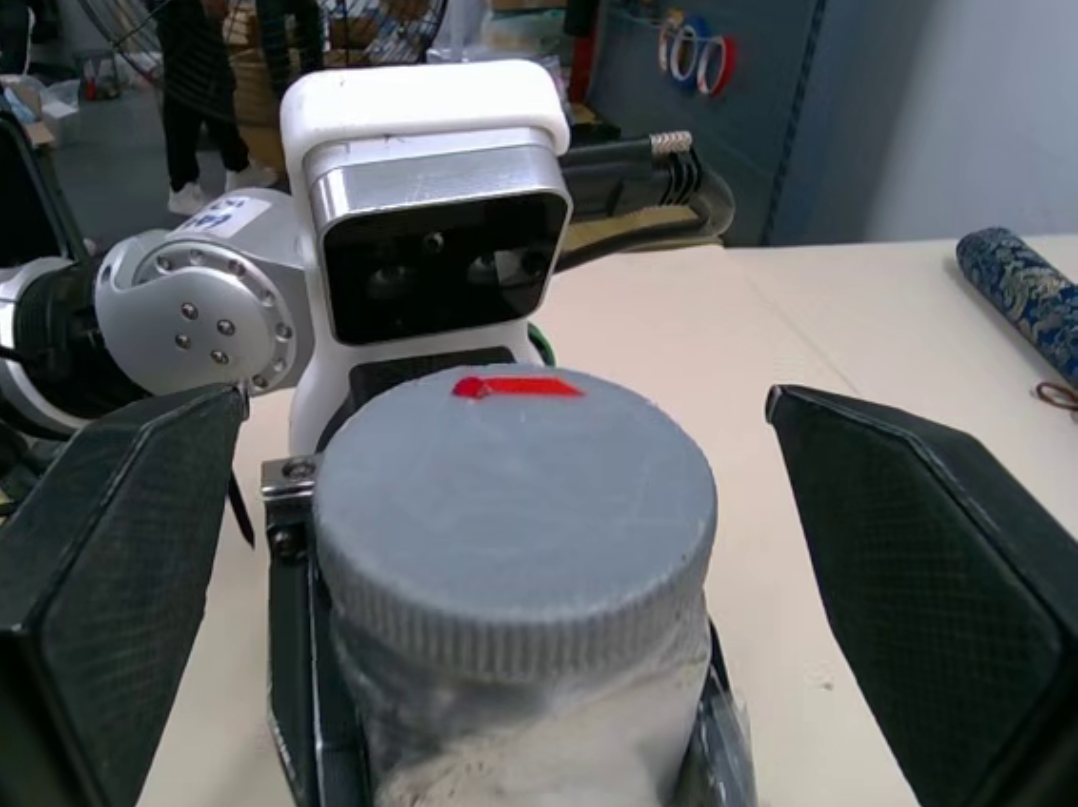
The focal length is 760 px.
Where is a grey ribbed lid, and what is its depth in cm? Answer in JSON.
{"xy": [509, 537], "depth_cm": 7.0}
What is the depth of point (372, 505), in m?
0.08
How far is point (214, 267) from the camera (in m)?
0.22
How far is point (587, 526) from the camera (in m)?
0.07
